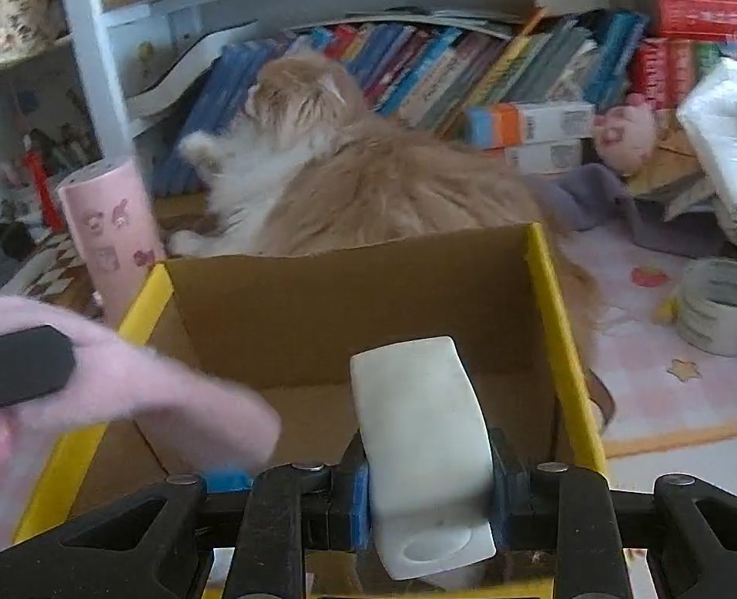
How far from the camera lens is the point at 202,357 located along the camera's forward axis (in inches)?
15.71

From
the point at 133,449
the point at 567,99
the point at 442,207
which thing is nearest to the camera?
the point at 133,449

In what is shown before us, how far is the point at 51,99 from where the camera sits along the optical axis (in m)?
0.914

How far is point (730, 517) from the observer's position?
6.9cm

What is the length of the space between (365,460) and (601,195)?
0.536 meters

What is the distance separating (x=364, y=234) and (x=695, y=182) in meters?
0.352

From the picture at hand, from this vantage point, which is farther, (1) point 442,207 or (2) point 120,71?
(2) point 120,71

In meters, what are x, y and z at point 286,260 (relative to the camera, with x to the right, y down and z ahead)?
(-0.049, -0.023, 0.344)

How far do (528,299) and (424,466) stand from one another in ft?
0.817

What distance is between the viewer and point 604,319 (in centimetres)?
44.7

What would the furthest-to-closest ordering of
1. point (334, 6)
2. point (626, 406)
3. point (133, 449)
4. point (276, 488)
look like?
point (334, 6) > point (626, 406) > point (133, 449) > point (276, 488)

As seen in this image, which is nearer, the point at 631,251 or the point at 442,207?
the point at 442,207

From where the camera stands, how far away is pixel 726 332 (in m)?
0.369

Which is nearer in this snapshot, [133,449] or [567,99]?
[133,449]

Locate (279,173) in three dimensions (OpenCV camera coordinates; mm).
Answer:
(-86, -119, 535)

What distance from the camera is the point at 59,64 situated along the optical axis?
34.88 inches

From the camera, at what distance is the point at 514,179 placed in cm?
45.2

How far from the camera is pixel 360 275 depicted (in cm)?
34.4

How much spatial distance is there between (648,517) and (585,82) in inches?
25.60

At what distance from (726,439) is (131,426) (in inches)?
14.36

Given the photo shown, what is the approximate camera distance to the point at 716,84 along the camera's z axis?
43.4 centimetres

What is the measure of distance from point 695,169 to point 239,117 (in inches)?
18.71

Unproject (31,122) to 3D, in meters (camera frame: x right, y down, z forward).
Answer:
(-0.659, -0.338, 0.938)
